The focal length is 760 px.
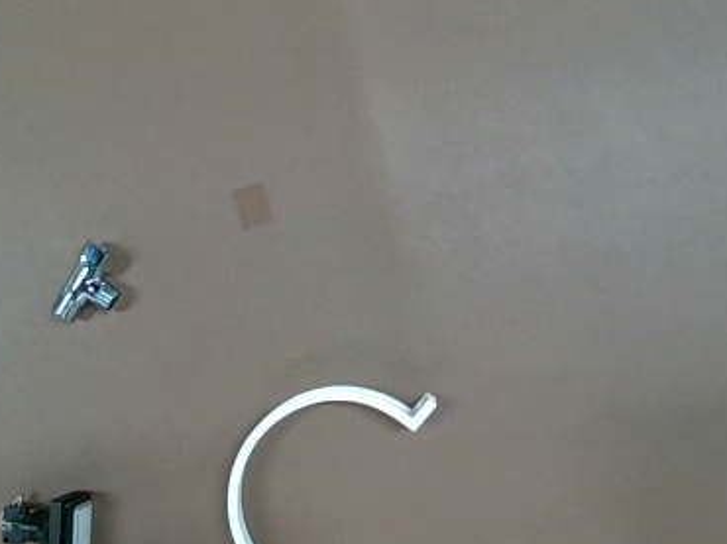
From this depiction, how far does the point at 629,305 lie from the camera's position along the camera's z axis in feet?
1.86

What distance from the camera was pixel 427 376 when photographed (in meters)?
0.56

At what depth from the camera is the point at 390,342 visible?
0.56 m

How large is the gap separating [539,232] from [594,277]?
5.2 cm

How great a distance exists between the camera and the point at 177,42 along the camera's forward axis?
0.56m

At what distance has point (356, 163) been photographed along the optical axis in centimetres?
56.2

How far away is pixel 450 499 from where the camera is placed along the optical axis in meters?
0.56

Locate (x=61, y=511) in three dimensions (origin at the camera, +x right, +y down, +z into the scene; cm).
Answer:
(-21.0, 16.7, 51.2)

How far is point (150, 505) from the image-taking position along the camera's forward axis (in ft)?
1.79

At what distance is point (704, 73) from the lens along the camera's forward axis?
22.71 inches

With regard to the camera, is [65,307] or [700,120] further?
[700,120]

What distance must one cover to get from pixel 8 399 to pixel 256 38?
322mm

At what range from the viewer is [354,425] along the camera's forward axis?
555 millimetres

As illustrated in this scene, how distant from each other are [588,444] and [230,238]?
0.994ft

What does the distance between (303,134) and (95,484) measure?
0.982 ft

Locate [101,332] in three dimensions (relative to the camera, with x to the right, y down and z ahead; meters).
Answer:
(-0.193, 0.045, 0.548)

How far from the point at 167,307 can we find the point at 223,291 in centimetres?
4.2

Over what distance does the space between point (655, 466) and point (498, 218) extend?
8.51 inches

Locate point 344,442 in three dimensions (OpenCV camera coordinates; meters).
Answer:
(-0.014, 0.126, 0.554)
